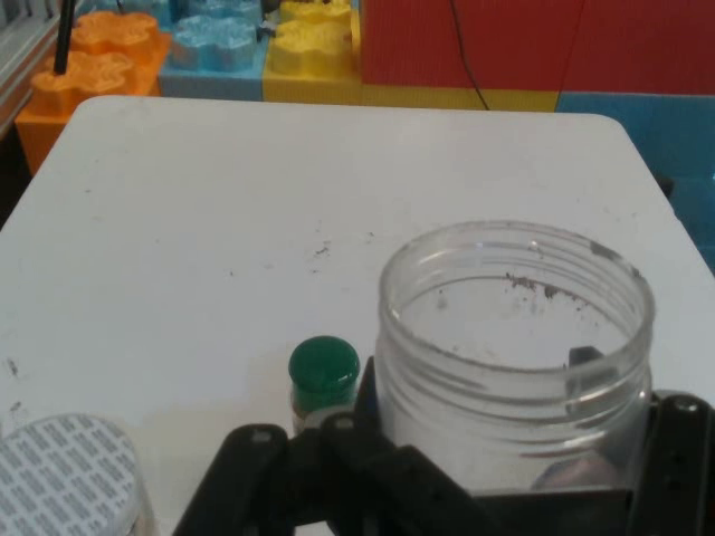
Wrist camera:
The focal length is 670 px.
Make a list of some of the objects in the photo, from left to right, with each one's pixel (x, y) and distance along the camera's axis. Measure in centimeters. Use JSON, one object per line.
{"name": "round jar lid", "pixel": [75, 474], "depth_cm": 26.6}
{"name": "orange toy block", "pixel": [111, 54], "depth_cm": 90.2}
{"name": "blue toy block", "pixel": [210, 58], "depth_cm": 95.1}
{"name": "yellow toy block", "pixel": [308, 63], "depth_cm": 96.4}
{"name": "round jar lid", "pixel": [324, 371], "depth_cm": 33.5}
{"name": "yellow toy block", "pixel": [373, 95], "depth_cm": 97.1}
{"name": "red toy block", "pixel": [524, 45], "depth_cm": 94.1}
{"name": "red toy block", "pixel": [621, 46], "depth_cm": 95.3}
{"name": "blue toy block", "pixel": [675, 135], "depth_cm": 103.9}

